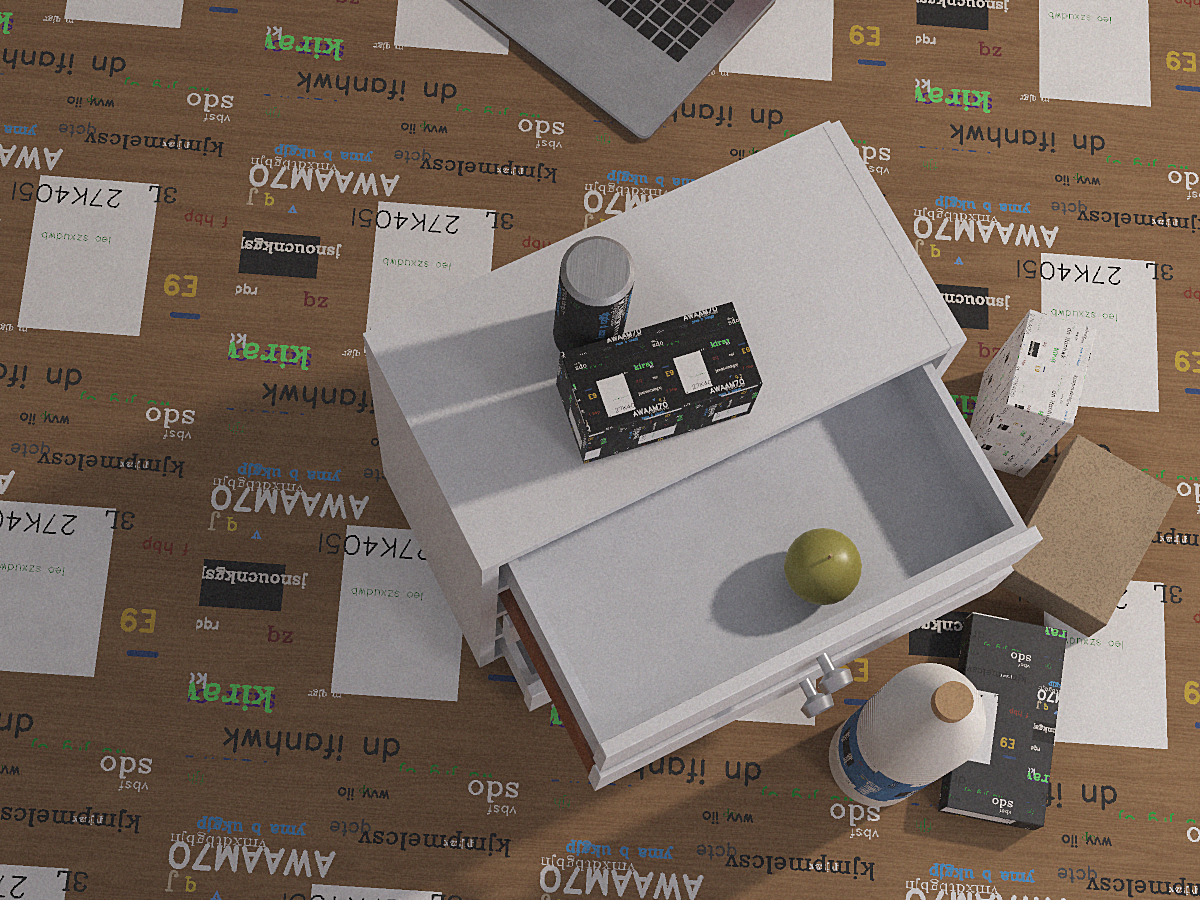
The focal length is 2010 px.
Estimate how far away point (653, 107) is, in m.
2.002
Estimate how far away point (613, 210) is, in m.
1.980
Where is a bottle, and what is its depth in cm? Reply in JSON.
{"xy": [907, 735], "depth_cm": 158.7}
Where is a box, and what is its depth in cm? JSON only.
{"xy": [1031, 391], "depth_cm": 177.1}
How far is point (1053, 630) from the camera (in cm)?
184.7
